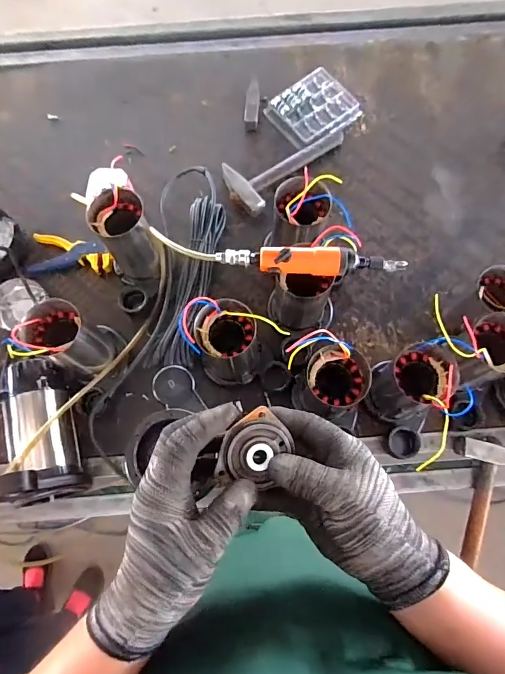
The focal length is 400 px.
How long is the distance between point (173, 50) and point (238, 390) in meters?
0.82

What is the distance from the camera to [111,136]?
930 mm

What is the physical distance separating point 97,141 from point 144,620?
3.117ft

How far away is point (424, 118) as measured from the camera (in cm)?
92.5

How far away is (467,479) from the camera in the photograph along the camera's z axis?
664 mm

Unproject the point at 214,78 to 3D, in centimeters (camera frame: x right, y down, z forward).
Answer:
(-8.5, -57.0, 95.5)

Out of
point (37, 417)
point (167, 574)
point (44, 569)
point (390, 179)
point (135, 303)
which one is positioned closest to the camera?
point (167, 574)

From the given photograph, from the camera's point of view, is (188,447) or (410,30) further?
(410,30)

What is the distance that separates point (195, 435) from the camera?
289 millimetres

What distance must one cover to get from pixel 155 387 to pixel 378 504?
32.0 cm

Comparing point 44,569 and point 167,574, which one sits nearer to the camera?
point 167,574

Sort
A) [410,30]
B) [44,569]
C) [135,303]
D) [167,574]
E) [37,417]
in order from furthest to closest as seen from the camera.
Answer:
[44,569] → [410,30] → [135,303] → [37,417] → [167,574]

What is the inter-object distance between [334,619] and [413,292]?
0.64m

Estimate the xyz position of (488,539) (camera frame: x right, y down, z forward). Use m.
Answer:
(0.900, 0.782, 1.427)

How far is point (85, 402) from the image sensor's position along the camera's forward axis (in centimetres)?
70.8

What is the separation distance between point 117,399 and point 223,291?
0.945ft

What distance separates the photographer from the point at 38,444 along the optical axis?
625 mm

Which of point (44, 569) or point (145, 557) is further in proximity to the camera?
point (44, 569)

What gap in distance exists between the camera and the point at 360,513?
0.27m

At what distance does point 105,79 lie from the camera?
929 millimetres

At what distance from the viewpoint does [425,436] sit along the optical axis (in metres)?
0.68

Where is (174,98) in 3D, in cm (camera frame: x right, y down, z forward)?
(-17.2, -52.3, 94.6)

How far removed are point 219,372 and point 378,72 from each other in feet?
2.67
